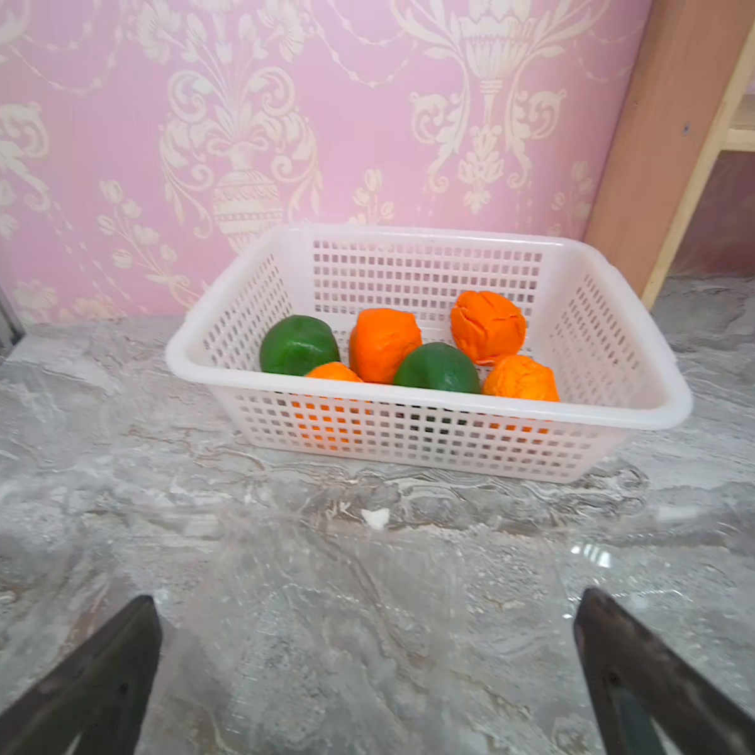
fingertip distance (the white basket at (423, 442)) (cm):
23
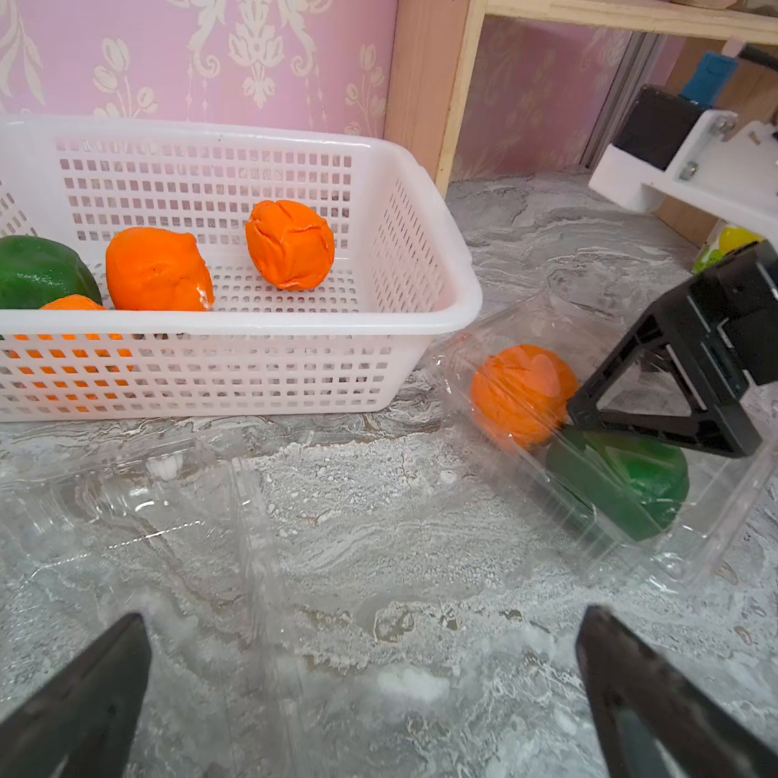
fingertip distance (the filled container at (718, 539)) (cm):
29
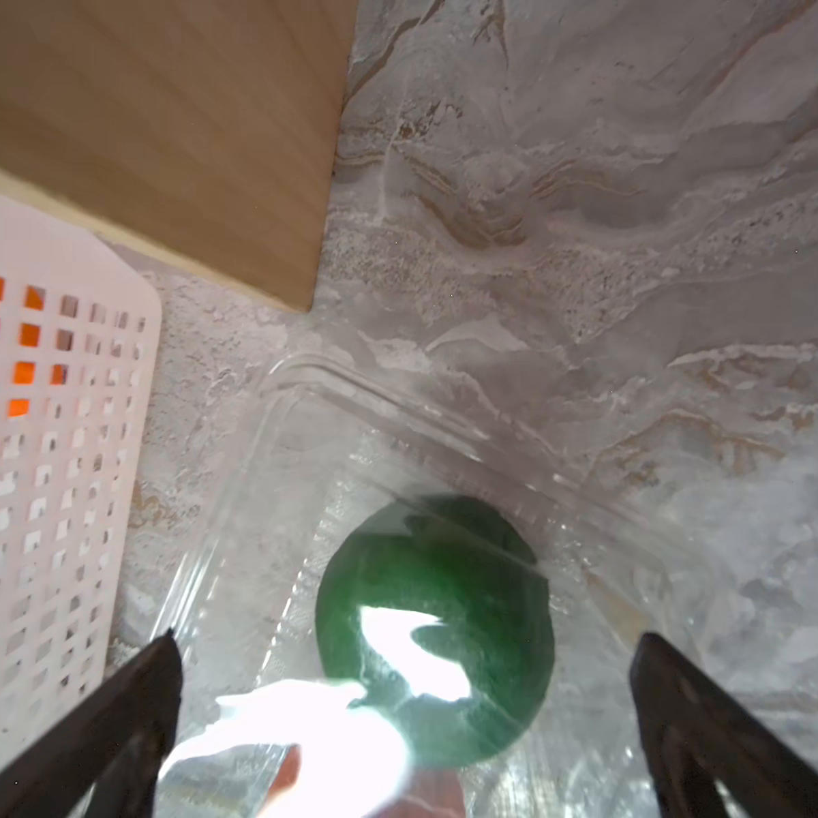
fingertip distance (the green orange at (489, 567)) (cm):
4
